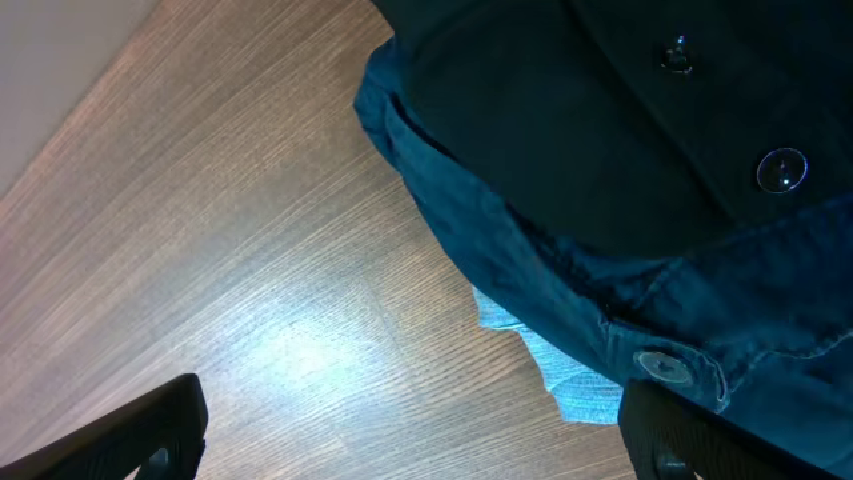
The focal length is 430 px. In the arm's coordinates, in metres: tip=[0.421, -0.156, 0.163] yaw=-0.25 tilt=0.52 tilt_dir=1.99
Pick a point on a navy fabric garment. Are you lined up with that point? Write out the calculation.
Navy fabric garment: at (721, 320)
Where the gripper would land: (503, 309)
Error right in the image ≈ 0.073 m
Error up in the image ≈ 0.010 m (as if seen from straight overhead; perspective puts the point's pixel below the landing spot)
Image right, in the arm's axes = (cos(yaw), sin(yaw)) = (cos(-0.25), sin(-0.25)) = (0.969, -0.247)
Image up, in the arm's axes = (-sin(yaw), cos(yaw)) = (0.247, 0.969)
Move = error right × image right + error up × image up = 0.073 × (0.969, -0.247) + 0.010 × (0.247, 0.969) = (0.073, -0.008) m
New position = tip + move = (0.421, -0.156) + (0.073, -0.008) = (0.494, -0.164) m
Distance to move = √(0.073² + (-0.008)²) = 0.073 m
Lined up (within 0.02 m)? 0.073 ≥ 0.02, so no
